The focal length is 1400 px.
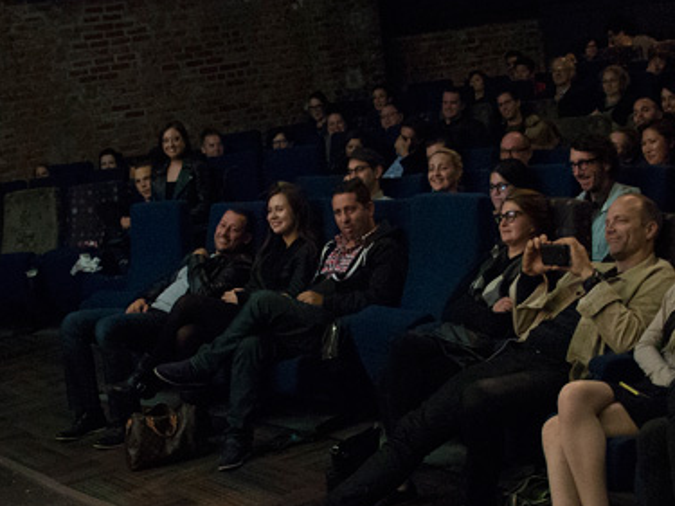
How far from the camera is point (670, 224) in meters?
4.33

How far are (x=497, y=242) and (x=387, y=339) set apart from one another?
523 mm

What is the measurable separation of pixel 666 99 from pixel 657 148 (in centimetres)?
196

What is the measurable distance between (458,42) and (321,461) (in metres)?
8.12

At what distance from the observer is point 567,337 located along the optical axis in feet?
13.8

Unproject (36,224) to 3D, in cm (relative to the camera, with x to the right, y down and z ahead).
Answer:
(-191, -18, 883)

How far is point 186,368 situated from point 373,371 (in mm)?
853

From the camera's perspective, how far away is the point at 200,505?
4820 mm

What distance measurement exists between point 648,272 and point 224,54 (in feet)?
26.8

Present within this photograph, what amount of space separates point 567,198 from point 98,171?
16.8 feet

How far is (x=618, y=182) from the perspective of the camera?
5.02 meters

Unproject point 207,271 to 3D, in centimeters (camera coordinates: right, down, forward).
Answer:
(-54, 8, 583)

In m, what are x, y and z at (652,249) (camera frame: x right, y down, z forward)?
(0.92, -0.01, 4.16)

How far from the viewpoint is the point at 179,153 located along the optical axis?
8.46 meters

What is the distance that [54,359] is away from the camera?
7.56 metres

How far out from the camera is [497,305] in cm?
446

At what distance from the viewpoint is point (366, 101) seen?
1126cm

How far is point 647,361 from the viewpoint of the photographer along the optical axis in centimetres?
384
